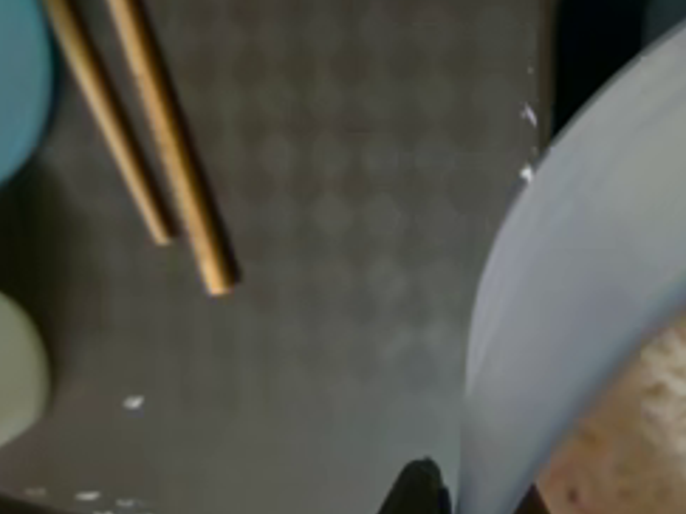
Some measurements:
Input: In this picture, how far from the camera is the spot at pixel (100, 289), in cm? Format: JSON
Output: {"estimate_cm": 32.6}
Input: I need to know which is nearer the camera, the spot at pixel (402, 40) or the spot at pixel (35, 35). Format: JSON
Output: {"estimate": "spot at pixel (402, 40)"}
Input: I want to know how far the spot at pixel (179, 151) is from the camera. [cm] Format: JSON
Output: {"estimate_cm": 29.3}
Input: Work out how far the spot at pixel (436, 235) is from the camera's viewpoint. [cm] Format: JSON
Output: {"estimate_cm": 25.3}
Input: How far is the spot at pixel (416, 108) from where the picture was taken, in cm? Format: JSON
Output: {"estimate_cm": 24.7}
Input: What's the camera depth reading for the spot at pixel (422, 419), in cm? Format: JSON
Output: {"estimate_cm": 26.8}
